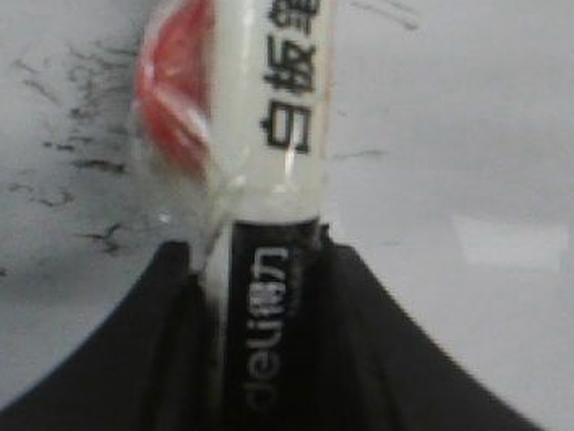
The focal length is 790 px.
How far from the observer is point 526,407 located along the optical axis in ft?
0.601

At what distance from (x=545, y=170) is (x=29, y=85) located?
0.302ft

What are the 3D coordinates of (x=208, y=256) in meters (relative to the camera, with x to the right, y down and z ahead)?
(-0.011, 0.006, 0.113)

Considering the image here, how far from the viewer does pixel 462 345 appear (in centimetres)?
17.1

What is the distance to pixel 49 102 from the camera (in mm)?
132

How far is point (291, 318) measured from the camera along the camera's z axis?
11.2cm

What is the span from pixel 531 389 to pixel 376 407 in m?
0.108

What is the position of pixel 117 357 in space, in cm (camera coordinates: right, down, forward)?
(-1.8, 1.5, 8.9)

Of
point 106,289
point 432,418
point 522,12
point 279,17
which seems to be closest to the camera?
point 432,418

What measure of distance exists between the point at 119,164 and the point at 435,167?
5.7 cm

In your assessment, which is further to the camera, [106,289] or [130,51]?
[106,289]

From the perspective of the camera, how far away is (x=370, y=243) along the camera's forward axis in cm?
15.4

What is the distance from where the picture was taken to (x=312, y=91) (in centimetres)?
10.6

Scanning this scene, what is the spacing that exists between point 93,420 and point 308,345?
0.045 meters

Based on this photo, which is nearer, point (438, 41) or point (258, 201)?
point (258, 201)

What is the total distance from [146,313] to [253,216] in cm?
2.0

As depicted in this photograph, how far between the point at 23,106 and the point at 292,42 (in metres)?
0.054

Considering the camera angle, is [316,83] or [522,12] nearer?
[316,83]

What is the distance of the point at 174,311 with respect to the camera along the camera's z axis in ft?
0.335

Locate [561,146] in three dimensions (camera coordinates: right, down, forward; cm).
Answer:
(4.9, -1.2, 14.3)

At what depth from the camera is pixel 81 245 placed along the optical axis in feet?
0.495

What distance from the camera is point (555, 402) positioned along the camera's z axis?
0.599ft

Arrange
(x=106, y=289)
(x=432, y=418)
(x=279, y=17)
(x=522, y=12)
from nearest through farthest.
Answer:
(x=432, y=418)
(x=279, y=17)
(x=522, y=12)
(x=106, y=289)
